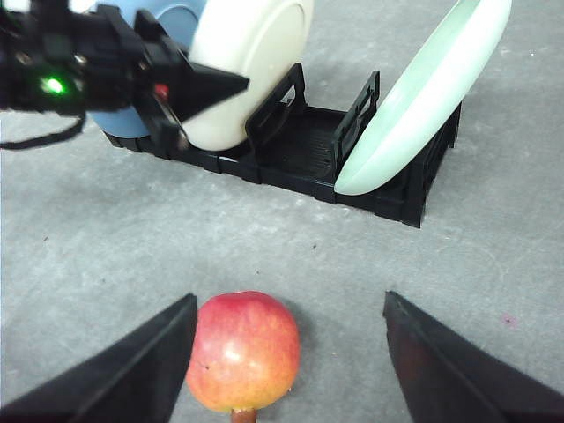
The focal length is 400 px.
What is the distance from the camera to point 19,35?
0.24 metres

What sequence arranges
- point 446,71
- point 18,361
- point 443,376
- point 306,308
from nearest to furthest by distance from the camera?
point 443,376 < point 446,71 < point 306,308 < point 18,361

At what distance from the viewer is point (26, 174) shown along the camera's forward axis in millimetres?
517

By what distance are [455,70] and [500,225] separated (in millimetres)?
162

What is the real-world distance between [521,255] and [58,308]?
1.318 ft

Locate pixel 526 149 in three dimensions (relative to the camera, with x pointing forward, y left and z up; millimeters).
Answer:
(377, -223, 58)

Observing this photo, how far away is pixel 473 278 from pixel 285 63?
25.3 centimetres

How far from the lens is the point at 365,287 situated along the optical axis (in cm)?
32.2

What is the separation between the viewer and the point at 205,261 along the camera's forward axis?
0.37 meters

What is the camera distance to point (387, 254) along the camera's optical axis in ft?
1.11

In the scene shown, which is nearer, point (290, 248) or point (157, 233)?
point (290, 248)

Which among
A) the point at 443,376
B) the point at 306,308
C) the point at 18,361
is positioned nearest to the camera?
the point at 443,376

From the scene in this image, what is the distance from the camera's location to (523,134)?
1.277 feet

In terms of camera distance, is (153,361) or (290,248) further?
(290,248)

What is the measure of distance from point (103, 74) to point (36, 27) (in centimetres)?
4.4

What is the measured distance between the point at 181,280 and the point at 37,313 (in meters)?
0.14

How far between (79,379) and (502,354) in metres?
0.28

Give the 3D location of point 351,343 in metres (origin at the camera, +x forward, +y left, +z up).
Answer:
(0.296, -0.046, -0.099)

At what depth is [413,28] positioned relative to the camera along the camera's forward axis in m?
0.55

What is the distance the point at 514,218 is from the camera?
13.15 inches

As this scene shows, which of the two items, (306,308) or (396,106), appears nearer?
(306,308)

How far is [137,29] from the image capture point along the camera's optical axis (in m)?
0.32

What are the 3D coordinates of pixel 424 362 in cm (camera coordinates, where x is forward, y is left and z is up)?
(9.4, -3.2, -3.6)
